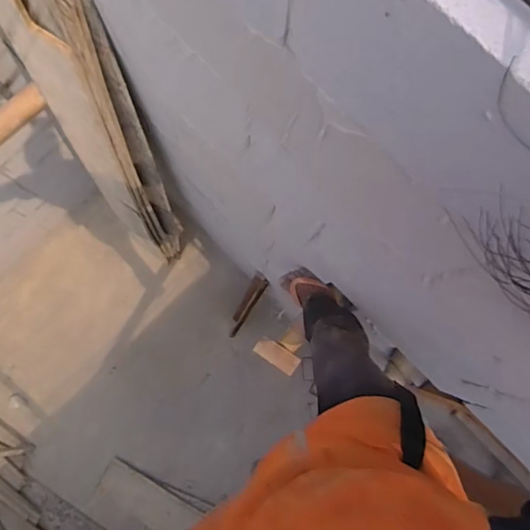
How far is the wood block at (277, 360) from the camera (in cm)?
141.9
